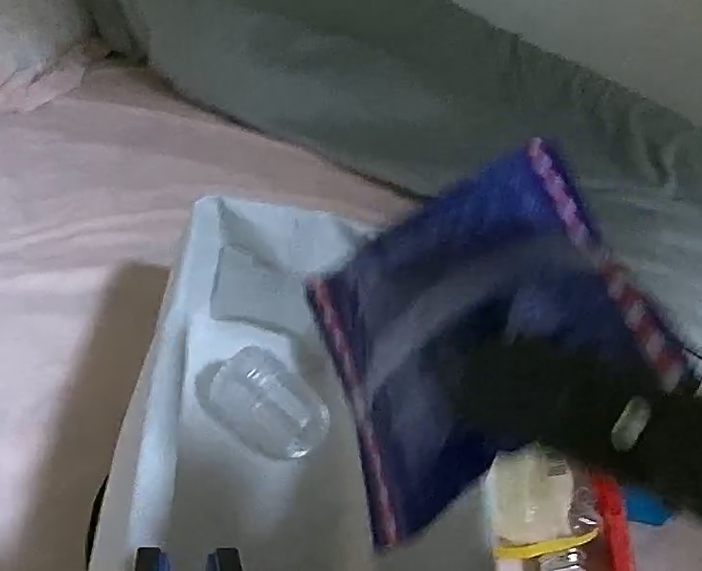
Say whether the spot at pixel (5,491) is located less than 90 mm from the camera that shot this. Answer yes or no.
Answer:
no
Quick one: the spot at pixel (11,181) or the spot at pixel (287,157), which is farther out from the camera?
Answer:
the spot at pixel (287,157)
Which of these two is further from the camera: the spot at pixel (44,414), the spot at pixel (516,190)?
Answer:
the spot at pixel (44,414)
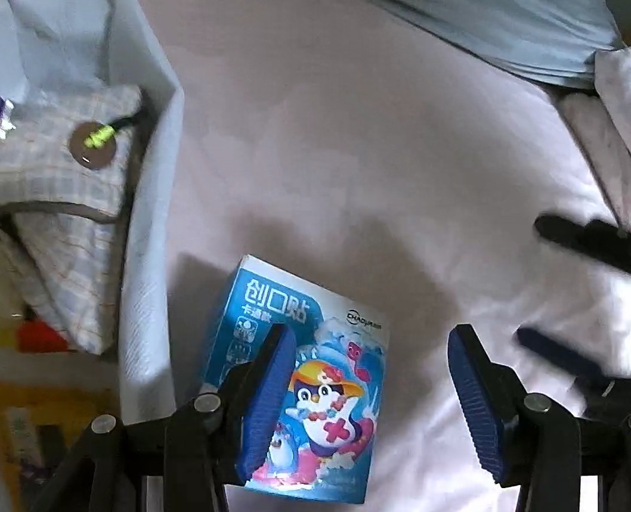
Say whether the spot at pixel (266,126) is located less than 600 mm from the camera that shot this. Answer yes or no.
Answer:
yes
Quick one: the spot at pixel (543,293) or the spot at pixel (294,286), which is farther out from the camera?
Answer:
the spot at pixel (543,293)
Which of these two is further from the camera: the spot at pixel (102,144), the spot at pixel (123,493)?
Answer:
the spot at pixel (102,144)
